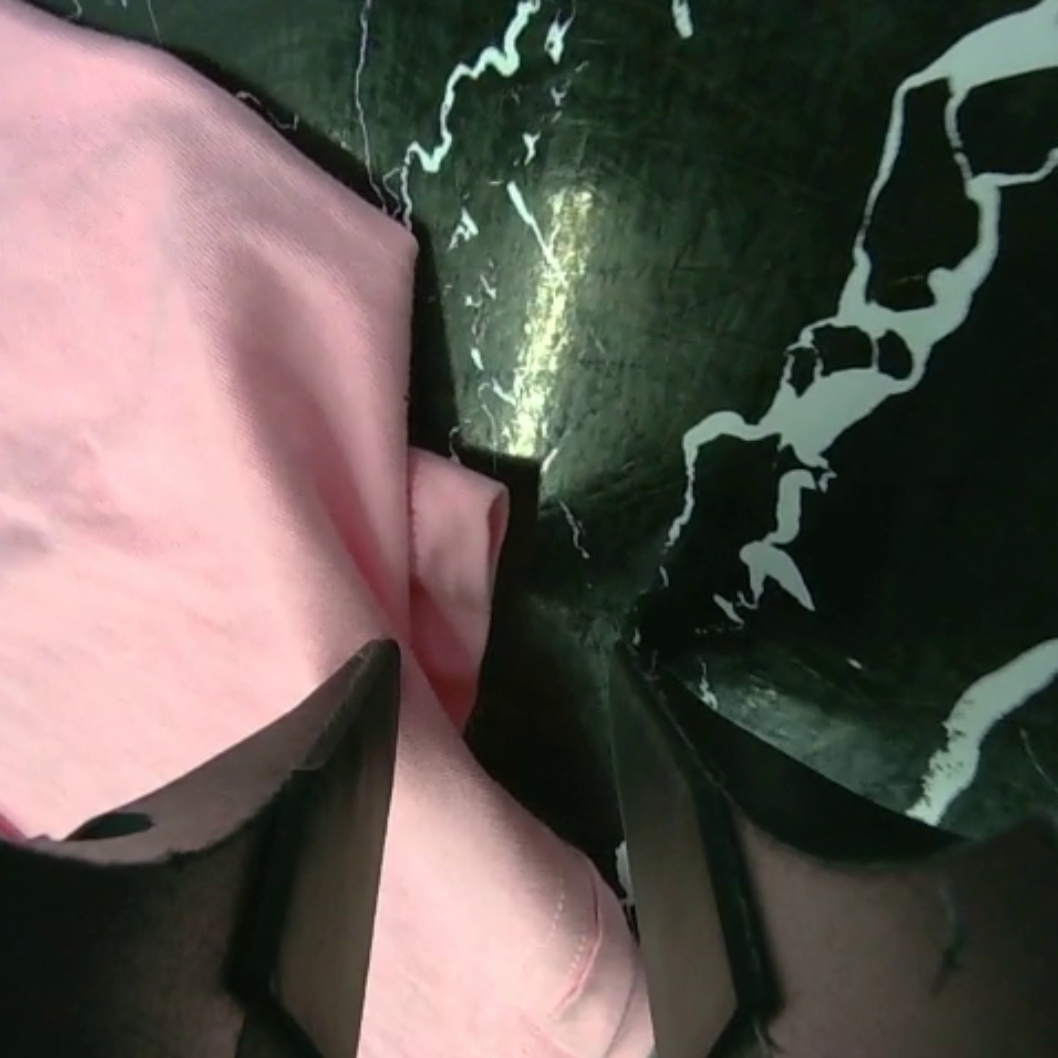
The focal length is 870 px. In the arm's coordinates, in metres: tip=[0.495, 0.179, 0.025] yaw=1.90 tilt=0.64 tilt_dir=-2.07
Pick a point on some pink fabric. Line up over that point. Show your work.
Pink fabric: pixel (116, 496)
Going straight down, the gripper lands at: (531, 622)
Offset right in the image ≈ -0.103 m
Offset up in the image ≈ 0.009 m
Image right, in the arm's axes = (cos(yaw), sin(yaw)) = (cos(1.90), sin(1.90)) = (-0.323, 0.946)
Image up, in the arm's axes = (-sin(yaw), cos(yaw)) = (-0.946, -0.323)
Move = offset right × image right + offset up × image up = -0.103 × (-0.323, 0.946) + 0.009 × (-0.946, -0.323) = (0.025, -0.100) m
New position = tip + move = (0.495, 0.179) + (0.025, -0.100) = (0.520, 0.079) m
Distance to move = √(0.025² + (-0.100)²) = 0.103 m
Already lined up (within 0.02 m)? 0.103 ≥ 0.02, so no
